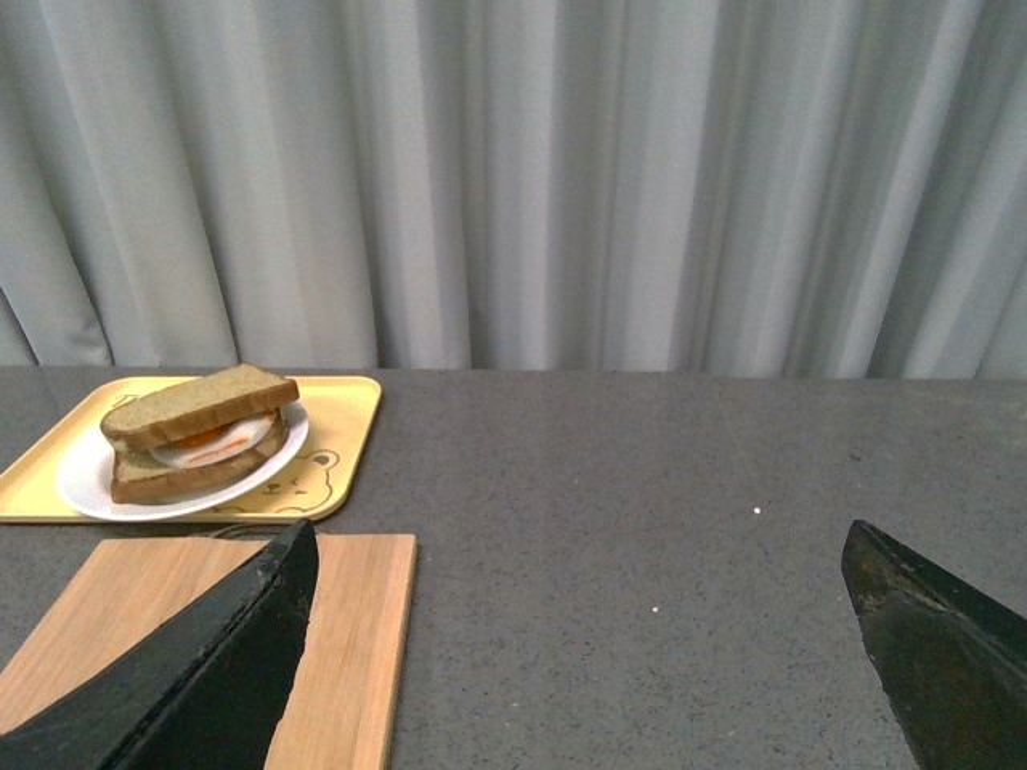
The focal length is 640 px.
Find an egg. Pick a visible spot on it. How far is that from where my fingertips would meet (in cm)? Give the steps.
Where the fingertips would meet: pixel (564, 536), depth ≈ 10.0 cm
Egg: pixel (215, 445), depth ≈ 51.7 cm
Forward = object depth - fingertip depth = 51.7 - 10.0 = 41.7 cm
Right of the fingertips ≈ -25.1 cm
Down from the fingertips ≈ 2.0 cm
Total distance = √(forward² + right² + down²) = √(41.7² + (-25.1)² + 2.0²) = 48.7 cm
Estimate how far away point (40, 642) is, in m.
0.405
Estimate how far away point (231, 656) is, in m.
0.075
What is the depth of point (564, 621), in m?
0.434
